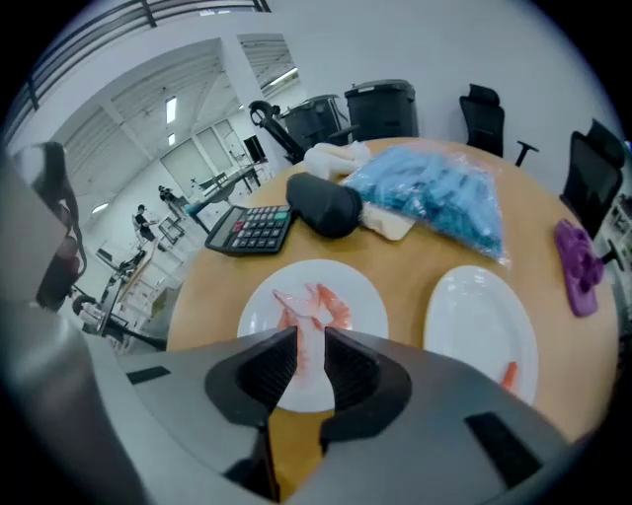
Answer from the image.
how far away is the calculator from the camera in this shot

24.7 cm

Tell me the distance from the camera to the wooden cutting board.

not in the image

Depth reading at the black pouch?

16.8 cm

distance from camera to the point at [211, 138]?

346.1 cm

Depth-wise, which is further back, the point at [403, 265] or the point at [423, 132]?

the point at [423, 132]

